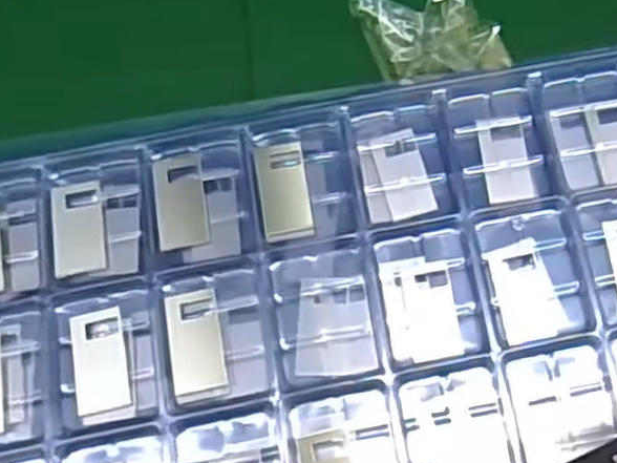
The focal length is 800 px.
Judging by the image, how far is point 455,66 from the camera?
0.396m

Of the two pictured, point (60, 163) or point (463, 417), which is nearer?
point (463, 417)

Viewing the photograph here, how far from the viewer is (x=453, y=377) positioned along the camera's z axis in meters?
0.338

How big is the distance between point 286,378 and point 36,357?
11.2cm

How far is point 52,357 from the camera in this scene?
368 mm

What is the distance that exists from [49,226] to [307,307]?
12.4 centimetres

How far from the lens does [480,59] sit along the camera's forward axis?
39.2 centimetres

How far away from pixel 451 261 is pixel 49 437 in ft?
0.602

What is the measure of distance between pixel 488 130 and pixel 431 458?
153mm

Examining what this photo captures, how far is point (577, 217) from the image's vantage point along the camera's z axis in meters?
0.346

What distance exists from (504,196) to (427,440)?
0.115 meters

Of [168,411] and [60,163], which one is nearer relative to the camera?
[168,411]

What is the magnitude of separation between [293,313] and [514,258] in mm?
101

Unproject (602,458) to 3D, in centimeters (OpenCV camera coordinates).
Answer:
(7.8, 6.0, 19.9)

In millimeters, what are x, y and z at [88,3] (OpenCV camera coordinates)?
(-229, -247, 933)

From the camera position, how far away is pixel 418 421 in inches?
13.18

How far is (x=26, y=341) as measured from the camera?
382 mm

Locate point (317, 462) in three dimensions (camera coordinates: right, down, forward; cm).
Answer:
(0.6, 9.5, 33.4)

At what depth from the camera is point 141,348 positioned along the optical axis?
36.8 cm

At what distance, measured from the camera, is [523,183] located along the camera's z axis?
362 millimetres
